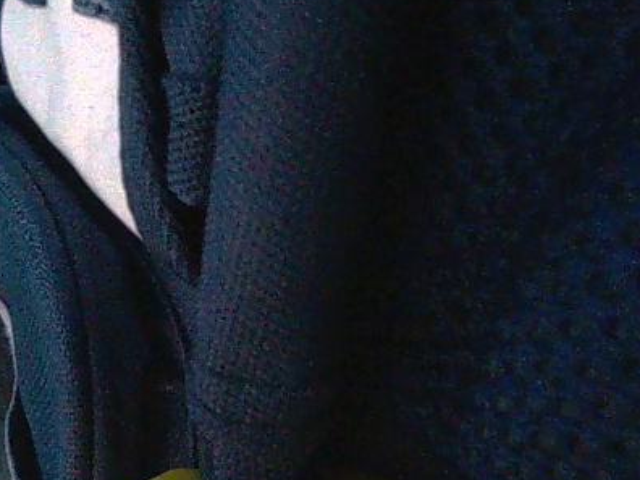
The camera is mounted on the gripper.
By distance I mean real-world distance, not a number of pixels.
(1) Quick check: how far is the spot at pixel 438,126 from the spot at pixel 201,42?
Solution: ~3.2 cm.
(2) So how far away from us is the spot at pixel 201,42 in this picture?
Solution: ~8.1 cm.
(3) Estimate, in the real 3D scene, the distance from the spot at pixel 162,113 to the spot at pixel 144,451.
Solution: ~7.0 cm.
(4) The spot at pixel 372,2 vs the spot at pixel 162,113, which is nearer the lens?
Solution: The spot at pixel 372,2.
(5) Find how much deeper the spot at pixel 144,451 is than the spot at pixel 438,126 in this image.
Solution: ~4.7 cm.
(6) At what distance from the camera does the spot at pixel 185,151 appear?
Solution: ~8.6 cm.
